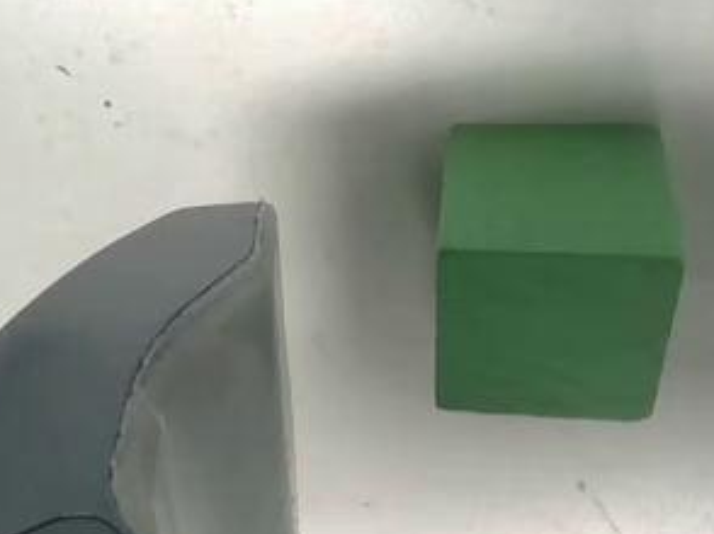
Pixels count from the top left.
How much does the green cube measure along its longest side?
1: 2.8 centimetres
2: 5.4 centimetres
2
